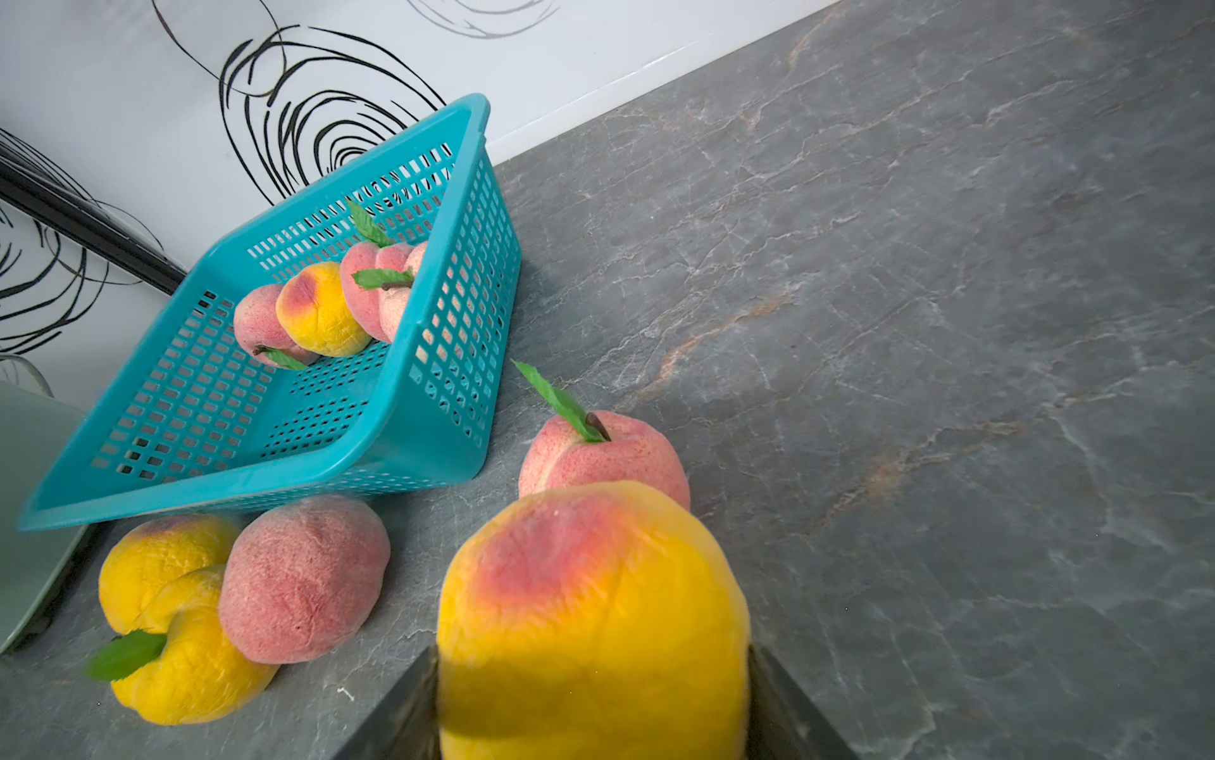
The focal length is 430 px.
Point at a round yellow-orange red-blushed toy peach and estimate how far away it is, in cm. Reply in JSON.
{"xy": [597, 624], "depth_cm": 7.7}
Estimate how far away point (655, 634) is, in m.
0.076
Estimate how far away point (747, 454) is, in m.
0.203
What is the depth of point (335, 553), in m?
0.220
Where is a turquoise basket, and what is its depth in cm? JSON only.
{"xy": [209, 431], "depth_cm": 37.9}
